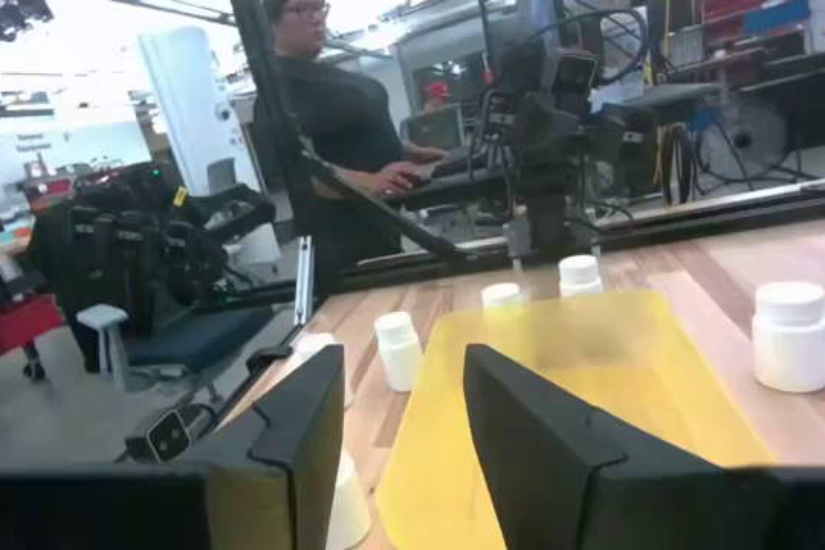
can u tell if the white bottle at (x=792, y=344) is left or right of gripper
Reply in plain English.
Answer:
The white bottle at (x=792, y=344) lies to the gripper's right.
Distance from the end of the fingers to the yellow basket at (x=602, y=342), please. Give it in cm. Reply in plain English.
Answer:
The yellow basket at (x=602, y=342) is located 38.9 centimetres from the end effector's fingertips.
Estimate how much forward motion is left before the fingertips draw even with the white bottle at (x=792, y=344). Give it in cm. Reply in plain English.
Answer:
Projected onto the approach axis, the distance from the fingertips to the white bottle at (x=792, y=344) comes to 20.3 centimetres.
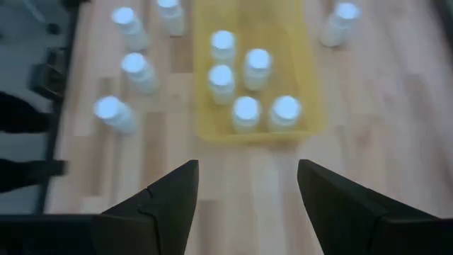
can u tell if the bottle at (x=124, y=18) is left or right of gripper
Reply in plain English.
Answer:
The bottle at (x=124, y=18) lies to the gripper's left.
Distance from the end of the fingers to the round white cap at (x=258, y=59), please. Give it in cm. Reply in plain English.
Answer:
The round white cap at (x=258, y=59) is located 27.0 centimetres from the end effector's fingertips.
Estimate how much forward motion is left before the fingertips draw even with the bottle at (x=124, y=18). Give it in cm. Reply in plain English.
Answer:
Projected onto the approach axis, the distance from the fingertips to the bottle at (x=124, y=18) comes to 32.0 centimetres.
